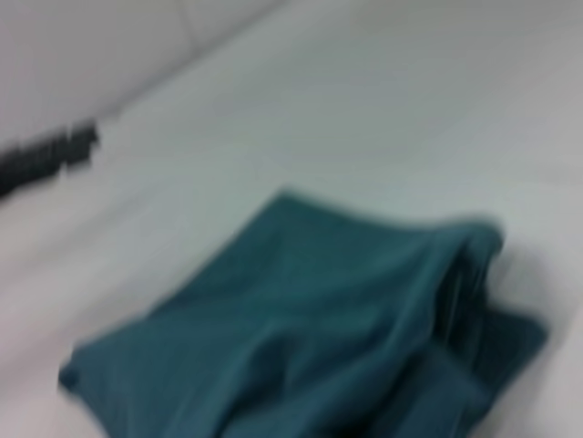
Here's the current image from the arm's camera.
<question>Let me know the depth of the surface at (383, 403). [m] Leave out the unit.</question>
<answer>0.313</answer>
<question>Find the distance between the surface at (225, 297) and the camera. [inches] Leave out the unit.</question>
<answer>18.0</answer>
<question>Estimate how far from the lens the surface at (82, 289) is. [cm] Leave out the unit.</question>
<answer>54.2</answer>
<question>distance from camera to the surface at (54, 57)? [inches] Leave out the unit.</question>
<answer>34.4</answer>
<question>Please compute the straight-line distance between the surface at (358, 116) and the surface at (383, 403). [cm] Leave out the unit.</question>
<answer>42.3</answer>
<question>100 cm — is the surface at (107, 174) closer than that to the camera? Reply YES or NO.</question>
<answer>YES</answer>
